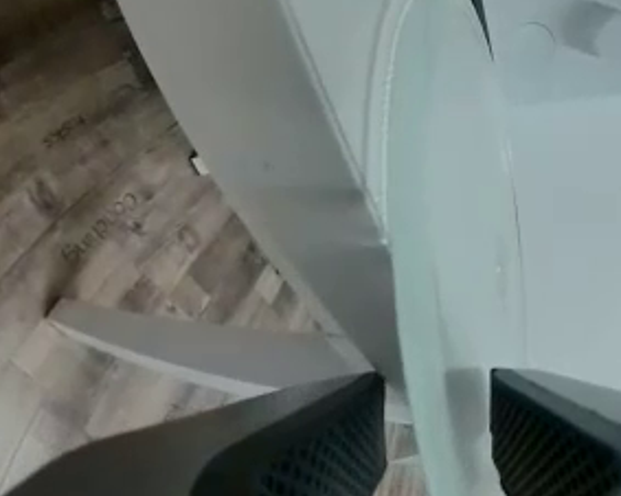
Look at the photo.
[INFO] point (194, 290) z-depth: 923 millimeters
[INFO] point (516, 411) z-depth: 83 millimeters
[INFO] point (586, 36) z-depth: 144 millimeters
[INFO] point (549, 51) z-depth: 168 millimeters
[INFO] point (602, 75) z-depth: 156 millimeters
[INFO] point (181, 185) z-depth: 916 millimeters
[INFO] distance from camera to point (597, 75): 158 millimeters
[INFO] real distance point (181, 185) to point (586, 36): 932 millimeters
